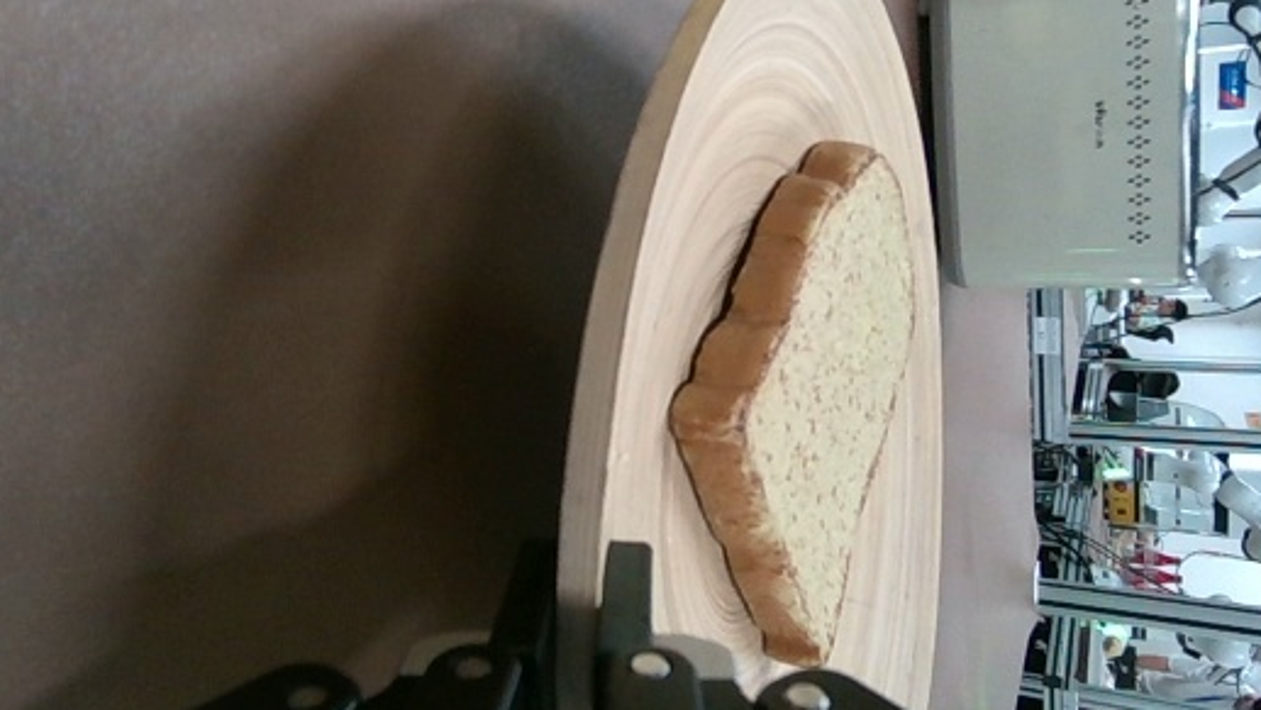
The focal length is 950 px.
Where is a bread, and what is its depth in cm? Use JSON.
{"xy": [784, 411], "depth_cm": 23.7}
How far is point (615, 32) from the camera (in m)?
0.300
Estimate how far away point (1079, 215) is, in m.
0.673
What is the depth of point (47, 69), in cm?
14.3
